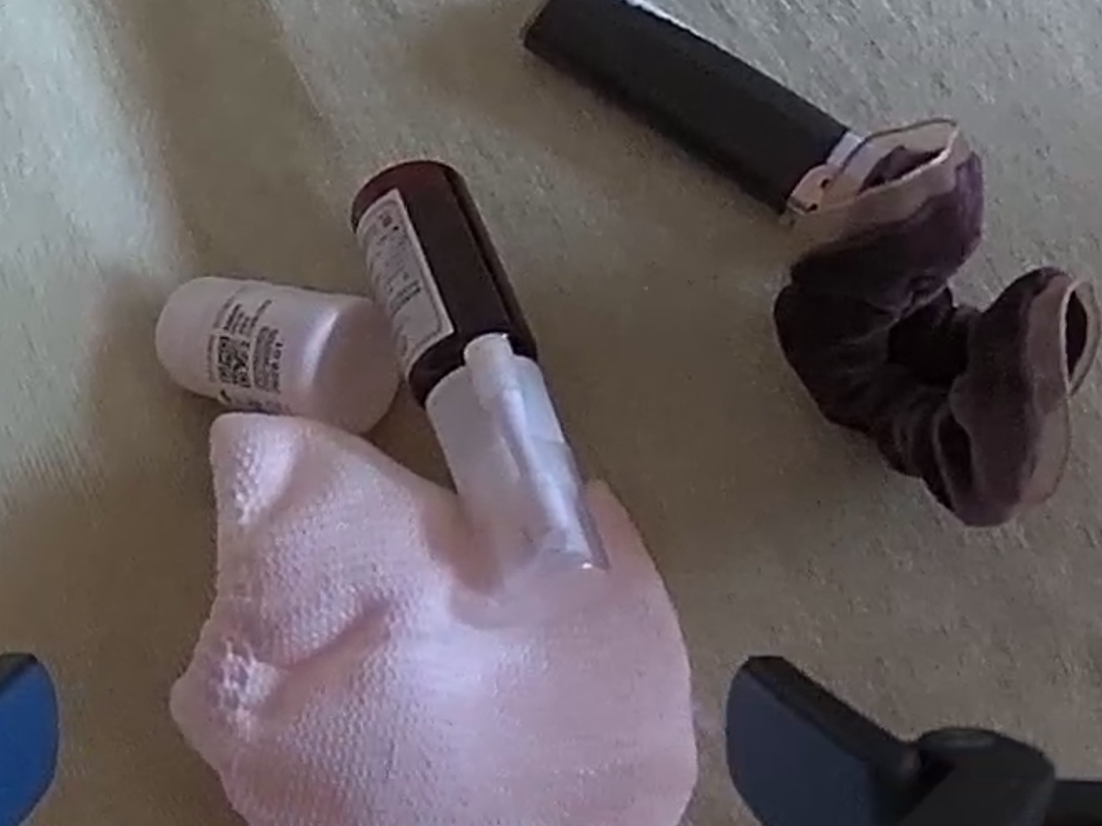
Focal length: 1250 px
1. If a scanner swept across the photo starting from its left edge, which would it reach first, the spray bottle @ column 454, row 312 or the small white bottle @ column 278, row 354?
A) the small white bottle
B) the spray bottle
A
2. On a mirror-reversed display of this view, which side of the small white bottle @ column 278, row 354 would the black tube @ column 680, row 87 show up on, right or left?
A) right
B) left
B
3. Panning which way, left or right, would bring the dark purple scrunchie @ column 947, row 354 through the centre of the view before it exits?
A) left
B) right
B
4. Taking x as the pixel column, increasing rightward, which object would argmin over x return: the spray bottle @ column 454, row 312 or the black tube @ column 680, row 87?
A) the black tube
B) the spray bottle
B
